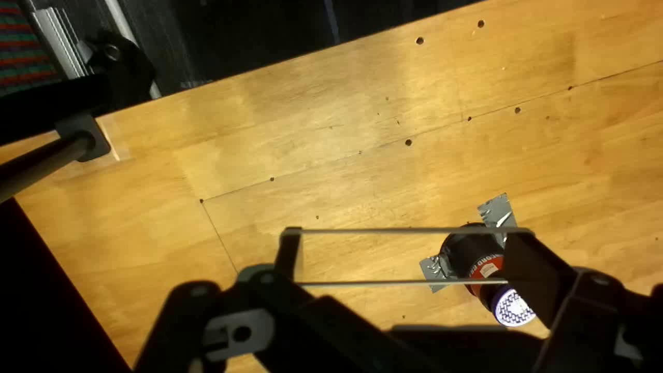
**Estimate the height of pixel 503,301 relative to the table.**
Its height is 113 mm.

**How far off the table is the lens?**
It's 505 mm up.

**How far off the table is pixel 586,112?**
It's 0 mm up.

